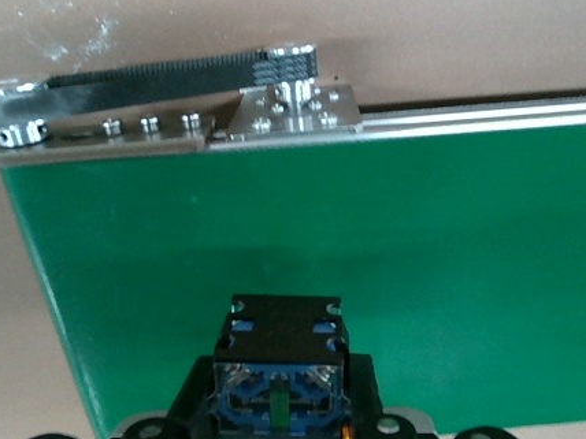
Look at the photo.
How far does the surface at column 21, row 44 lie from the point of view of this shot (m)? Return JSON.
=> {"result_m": 0.237}
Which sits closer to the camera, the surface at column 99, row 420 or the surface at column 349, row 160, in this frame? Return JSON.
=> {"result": "surface at column 349, row 160"}
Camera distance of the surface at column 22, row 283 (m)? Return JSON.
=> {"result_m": 0.298}
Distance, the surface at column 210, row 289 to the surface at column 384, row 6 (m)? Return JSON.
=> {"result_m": 0.142}
